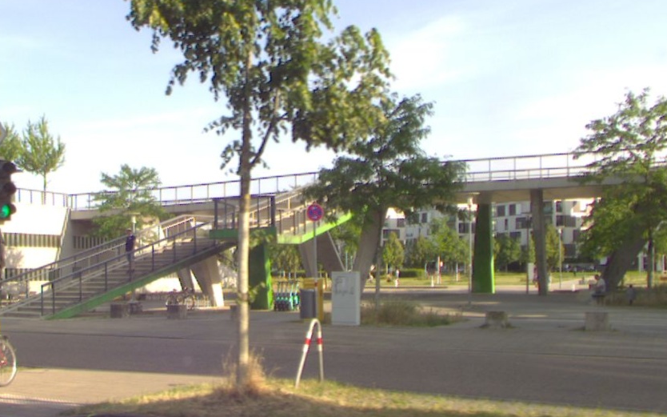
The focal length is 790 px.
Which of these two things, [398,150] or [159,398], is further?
[398,150]

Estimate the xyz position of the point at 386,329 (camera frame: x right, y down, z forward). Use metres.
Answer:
(1.39, 3.20, 22.14)

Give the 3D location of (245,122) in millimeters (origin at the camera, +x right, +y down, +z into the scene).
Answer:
(-1058, -986, 9418)

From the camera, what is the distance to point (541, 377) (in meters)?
13.9

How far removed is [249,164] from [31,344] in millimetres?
11737

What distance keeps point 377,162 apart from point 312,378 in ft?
51.2

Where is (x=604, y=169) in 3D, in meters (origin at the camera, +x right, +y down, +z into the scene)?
(11.91, -1.55, 39.63)

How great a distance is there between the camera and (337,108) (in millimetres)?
8805

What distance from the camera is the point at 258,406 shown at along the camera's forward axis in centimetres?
869

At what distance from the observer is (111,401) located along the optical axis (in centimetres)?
961

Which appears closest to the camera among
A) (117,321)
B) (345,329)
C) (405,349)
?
(405,349)

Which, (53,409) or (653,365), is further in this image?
(653,365)

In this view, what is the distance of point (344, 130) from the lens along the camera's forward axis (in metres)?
9.18

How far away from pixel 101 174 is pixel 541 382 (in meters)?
38.0

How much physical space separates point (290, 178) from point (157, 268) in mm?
19885

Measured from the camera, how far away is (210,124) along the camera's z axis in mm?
9173

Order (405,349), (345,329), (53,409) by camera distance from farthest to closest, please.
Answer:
1. (345,329)
2. (405,349)
3. (53,409)

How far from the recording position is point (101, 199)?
47.0 metres

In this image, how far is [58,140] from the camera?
62644mm

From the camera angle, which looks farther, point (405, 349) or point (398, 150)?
point (398, 150)

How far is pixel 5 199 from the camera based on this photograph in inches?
401

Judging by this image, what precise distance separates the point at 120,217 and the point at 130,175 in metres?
2.92

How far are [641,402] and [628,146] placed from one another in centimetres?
2834
